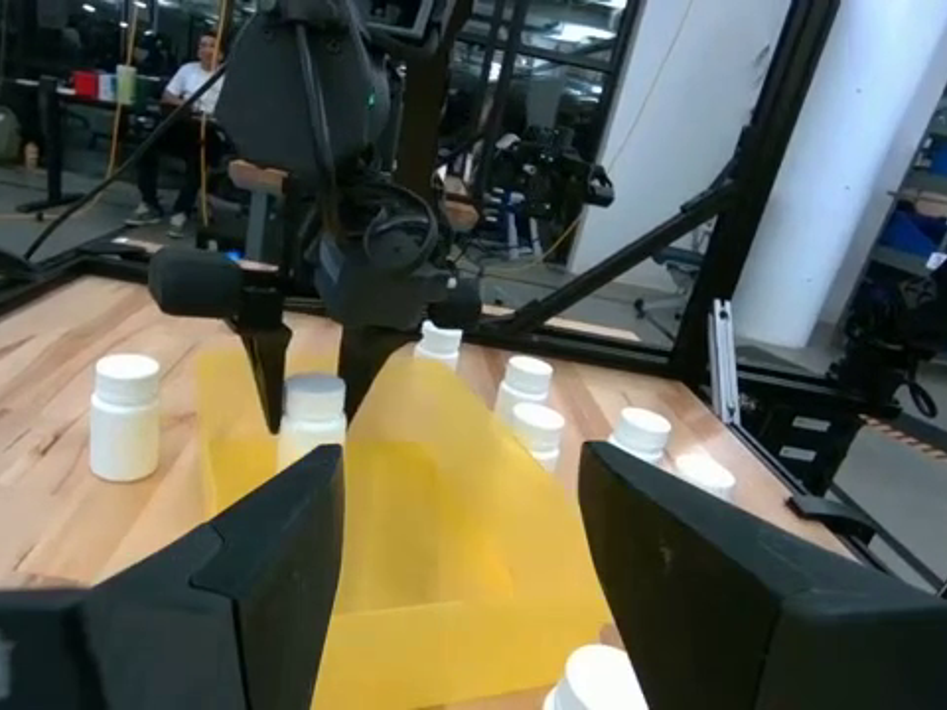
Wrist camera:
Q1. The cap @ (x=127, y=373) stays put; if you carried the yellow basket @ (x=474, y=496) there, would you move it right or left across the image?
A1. Left.

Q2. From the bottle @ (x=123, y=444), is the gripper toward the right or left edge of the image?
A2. Right.

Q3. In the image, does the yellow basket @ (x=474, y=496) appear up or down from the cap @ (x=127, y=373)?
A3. Down.

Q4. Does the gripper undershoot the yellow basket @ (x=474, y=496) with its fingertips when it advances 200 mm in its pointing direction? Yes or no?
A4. Yes.

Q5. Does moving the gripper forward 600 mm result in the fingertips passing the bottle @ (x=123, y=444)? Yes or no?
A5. Yes.

